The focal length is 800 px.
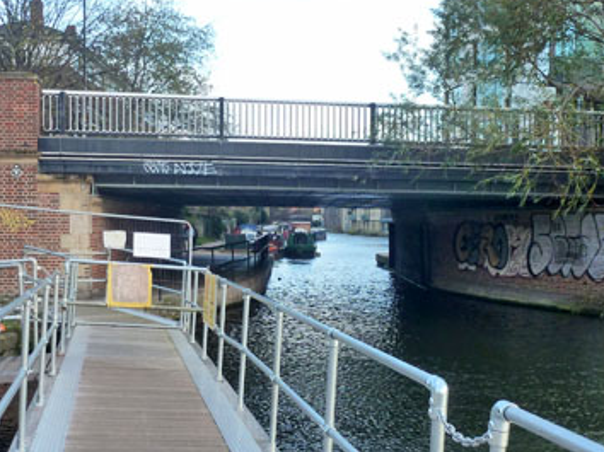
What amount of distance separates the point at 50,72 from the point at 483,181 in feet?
61.7

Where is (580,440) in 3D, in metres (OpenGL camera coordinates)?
(0.71, -0.55, -2.03)

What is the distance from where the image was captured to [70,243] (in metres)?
17.1

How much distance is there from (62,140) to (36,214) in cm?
164

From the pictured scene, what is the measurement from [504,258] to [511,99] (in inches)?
253

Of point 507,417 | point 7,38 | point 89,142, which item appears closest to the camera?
point 507,417

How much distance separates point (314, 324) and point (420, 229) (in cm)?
2652

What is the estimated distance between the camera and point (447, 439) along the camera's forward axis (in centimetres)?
898

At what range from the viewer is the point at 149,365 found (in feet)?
30.1

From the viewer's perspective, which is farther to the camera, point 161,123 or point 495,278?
point 495,278

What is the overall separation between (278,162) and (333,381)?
45.6 feet

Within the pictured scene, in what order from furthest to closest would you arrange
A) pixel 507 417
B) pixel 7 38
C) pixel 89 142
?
pixel 7 38
pixel 89 142
pixel 507 417

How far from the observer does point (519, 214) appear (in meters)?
23.3

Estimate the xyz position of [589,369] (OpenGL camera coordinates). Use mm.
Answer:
(4757, -2375, -13229)

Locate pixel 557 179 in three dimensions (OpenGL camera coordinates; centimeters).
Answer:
(624, 112, -1977)

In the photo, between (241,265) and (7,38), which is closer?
(241,265)

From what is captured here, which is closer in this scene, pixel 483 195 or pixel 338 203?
pixel 483 195

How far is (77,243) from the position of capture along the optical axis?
17157 millimetres

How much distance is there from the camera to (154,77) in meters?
32.3

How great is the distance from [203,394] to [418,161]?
1155 centimetres

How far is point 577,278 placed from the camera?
21397 millimetres

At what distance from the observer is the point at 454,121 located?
1805 centimetres

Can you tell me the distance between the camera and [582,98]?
1863 centimetres
